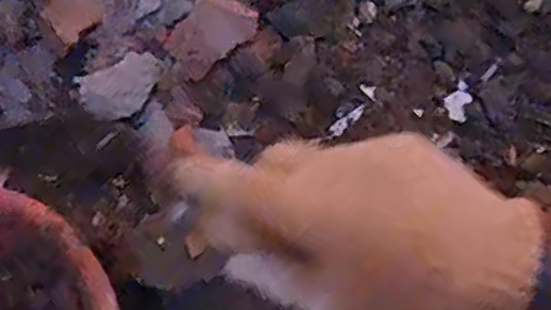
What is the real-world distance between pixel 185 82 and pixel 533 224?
356 millimetres

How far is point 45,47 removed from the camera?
1.890 ft

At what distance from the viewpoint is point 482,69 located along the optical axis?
619mm

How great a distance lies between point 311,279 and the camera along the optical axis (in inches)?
13.09

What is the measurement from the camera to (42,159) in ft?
2.021

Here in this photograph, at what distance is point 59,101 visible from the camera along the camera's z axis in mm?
600

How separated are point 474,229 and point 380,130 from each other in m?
0.258

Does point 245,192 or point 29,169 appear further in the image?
point 29,169

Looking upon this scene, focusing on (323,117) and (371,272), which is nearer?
(371,272)

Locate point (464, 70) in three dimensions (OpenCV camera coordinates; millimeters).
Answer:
(169, -75, 622)

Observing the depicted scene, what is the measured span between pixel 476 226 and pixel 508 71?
33.2 cm

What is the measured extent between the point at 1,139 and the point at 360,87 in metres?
0.325

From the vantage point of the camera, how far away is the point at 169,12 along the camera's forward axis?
1.999ft

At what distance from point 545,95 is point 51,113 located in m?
0.442

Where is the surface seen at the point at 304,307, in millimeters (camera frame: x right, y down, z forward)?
(15, 77, 340)

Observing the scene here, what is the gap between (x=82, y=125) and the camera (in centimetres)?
61.3

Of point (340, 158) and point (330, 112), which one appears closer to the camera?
point (340, 158)

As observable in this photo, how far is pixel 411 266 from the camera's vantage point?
318 mm

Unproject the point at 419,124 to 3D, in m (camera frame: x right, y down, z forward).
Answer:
(0.124, -0.026, 0.593)

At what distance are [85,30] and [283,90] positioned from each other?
0.181 metres

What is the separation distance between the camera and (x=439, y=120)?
23.74 inches
